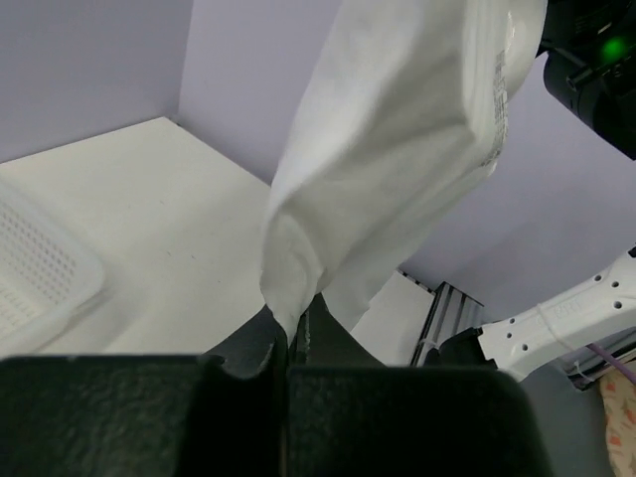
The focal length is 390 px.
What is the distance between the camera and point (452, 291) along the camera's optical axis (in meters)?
0.79

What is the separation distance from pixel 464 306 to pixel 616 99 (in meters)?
0.61

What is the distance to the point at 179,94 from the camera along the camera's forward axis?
2.862 ft

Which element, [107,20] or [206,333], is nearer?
[206,333]

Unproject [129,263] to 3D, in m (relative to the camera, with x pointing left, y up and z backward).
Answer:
(0.271, -0.033, -0.562)

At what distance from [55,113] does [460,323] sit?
31.50 inches

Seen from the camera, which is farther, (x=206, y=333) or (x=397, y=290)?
(x=397, y=290)

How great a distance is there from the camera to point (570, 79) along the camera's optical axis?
235mm

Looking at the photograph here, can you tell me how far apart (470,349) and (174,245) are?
45.5 centimetres

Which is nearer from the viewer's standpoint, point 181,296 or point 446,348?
point 446,348

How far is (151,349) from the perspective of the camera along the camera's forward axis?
0.48 metres

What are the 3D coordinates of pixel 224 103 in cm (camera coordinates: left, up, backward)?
(19.9, 29.5, -83.4)

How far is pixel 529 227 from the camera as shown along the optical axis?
0.67 metres

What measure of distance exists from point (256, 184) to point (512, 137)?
1.580 feet

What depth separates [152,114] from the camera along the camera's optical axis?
83.3 cm

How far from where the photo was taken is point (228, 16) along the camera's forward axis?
737mm

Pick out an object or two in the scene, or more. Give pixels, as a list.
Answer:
- bra (397, 149)

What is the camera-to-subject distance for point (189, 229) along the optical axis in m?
0.65
